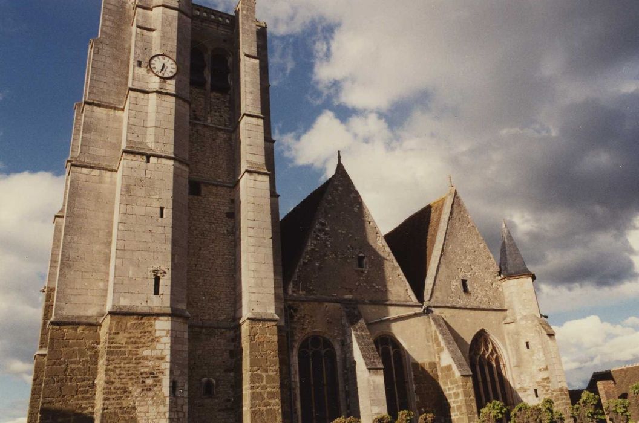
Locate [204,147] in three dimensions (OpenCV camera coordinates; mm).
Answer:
(-3331, -1872, 16188)

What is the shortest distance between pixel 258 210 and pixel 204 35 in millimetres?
6979

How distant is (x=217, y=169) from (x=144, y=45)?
394 centimetres

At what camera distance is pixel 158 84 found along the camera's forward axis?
1505cm

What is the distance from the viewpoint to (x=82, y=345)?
12414mm

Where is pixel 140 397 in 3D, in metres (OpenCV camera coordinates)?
(-3.76, 3.90, 11.68)

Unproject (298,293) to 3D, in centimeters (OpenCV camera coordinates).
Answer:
(-61, 231, 1571)

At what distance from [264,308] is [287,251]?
4.86 meters

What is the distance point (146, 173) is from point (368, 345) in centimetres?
733

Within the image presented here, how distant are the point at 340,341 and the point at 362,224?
4076mm

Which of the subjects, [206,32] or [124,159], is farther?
[206,32]

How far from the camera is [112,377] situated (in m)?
11.6

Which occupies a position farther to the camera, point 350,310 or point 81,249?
point 350,310

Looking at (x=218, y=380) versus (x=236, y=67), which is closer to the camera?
(x=218, y=380)

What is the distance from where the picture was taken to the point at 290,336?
49.3 feet

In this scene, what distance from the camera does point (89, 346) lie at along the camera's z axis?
12.5 meters

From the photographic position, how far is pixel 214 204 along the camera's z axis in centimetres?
1547

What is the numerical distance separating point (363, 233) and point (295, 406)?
5917mm

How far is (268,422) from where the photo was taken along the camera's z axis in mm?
12508

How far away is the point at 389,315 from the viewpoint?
16688mm

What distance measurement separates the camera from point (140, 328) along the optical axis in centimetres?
1224
